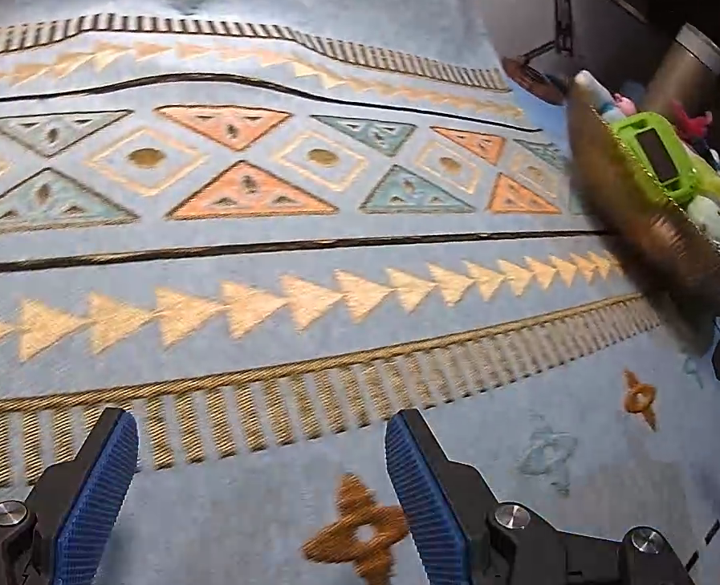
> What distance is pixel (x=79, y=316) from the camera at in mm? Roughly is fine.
156 millimetres.
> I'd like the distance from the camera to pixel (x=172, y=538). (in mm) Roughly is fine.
126 millimetres.
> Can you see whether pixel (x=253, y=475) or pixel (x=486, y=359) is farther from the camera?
Pixel (x=486, y=359).
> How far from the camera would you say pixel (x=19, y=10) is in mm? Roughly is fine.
235 millimetres.
